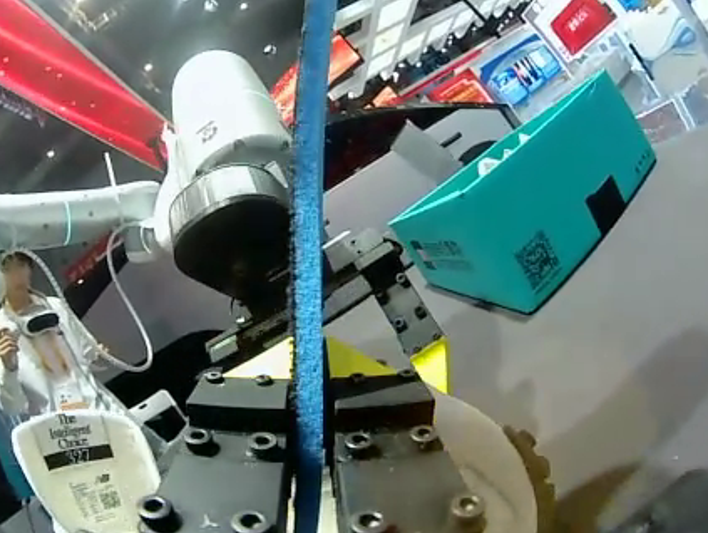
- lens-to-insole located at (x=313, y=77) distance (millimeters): 75
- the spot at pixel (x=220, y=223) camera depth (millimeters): 157
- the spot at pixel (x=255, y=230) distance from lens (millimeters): 171
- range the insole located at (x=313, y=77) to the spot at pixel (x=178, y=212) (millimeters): 118
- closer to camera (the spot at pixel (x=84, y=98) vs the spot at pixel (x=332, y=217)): spot at pixel (x=332, y=217)
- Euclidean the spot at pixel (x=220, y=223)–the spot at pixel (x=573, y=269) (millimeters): 333
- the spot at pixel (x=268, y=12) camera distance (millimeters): 4924
